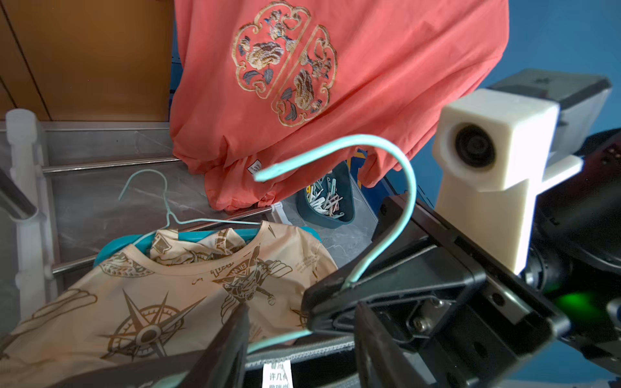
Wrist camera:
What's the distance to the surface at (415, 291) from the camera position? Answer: around 10.7 cm
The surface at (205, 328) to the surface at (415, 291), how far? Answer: around 9.5 cm
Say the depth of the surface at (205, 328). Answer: around 8.3 cm
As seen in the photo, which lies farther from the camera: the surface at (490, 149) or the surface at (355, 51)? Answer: the surface at (355, 51)
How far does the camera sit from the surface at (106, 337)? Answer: around 23.7 cm
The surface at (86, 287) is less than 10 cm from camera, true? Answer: no
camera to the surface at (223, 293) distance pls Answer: around 31.8 cm
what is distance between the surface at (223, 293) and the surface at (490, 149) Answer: around 33.9 cm
